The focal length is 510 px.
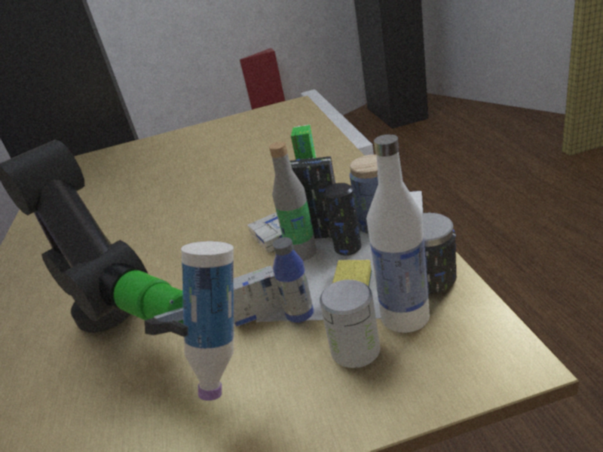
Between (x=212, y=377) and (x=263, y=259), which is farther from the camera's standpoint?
(x=263, y=259)

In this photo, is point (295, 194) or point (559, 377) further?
point (295, 194)

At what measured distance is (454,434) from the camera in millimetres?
646

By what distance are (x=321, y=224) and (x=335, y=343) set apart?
346 millimetres

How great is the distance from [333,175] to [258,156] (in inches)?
20.63

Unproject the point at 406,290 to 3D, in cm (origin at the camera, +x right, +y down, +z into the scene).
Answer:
(15.1, 9.2, 73.5)

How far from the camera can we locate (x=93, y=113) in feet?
6.481

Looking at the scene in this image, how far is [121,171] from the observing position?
1.567 m

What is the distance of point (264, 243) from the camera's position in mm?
1032

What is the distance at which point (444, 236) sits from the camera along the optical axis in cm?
78.5

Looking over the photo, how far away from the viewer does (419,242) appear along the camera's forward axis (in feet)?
2.316

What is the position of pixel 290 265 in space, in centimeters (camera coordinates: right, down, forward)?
(-1.7, 6.1, 78.9)

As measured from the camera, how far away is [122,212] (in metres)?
1.323

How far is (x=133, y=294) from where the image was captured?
2.250ft

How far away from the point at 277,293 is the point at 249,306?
0.051m

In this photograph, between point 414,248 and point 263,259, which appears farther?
point 263,259

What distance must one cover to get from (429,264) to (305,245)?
0.256m
